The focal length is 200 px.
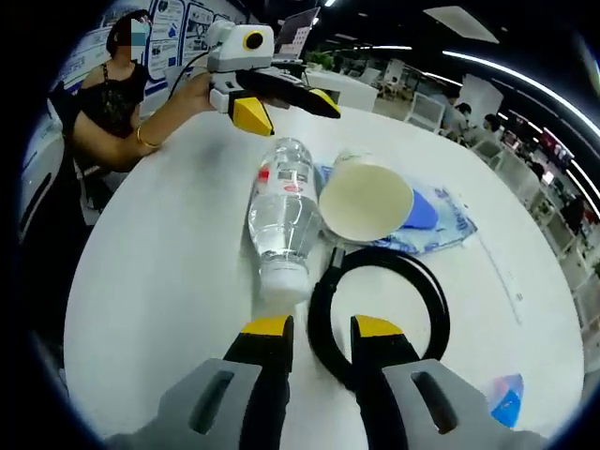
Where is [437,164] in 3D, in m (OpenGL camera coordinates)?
(0.316, 0.164, -0.429)

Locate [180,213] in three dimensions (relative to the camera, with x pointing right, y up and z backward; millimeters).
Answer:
(-152, 16, -187)

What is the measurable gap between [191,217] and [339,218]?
0.513 ft

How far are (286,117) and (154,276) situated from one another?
0.44 m

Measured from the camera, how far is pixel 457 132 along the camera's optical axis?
205.3 centimetres

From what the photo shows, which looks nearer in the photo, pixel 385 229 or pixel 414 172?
pixel 385 229

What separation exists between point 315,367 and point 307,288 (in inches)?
2.49

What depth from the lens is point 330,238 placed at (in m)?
0.19

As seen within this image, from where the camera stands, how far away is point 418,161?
1.316ft

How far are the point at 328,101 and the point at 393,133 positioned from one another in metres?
0.40

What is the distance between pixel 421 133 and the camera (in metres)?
0.63

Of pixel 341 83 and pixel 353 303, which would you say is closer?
pixel 353 303

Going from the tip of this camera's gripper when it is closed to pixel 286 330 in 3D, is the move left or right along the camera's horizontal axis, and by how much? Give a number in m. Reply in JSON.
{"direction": "left", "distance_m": 0.026}

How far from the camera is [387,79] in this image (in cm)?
376.5

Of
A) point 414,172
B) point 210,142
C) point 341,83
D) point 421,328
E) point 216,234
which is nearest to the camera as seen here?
point 421,328

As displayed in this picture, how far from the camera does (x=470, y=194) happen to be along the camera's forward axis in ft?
1.20

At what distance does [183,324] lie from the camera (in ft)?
0.38

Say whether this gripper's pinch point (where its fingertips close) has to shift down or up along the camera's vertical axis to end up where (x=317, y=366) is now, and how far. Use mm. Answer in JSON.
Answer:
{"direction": "down", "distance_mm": 45}

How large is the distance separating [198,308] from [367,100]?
2211mm

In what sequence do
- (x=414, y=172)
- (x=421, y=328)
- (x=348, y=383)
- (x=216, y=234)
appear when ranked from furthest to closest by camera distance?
(x=414, y=172) → (x=216, y=234) → (x=421, y=328) → (x=348, y=383)

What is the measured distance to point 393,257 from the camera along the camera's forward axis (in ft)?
0.61

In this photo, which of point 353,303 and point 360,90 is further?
point 360,90

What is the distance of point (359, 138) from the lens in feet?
1.35

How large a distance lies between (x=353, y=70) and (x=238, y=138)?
17.105 feet

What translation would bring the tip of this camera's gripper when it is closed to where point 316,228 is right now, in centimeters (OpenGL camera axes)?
(-1.1, 5.5, -2.2)

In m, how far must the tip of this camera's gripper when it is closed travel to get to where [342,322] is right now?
0.03

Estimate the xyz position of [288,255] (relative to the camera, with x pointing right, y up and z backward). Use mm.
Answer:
(-18, -18, -129)
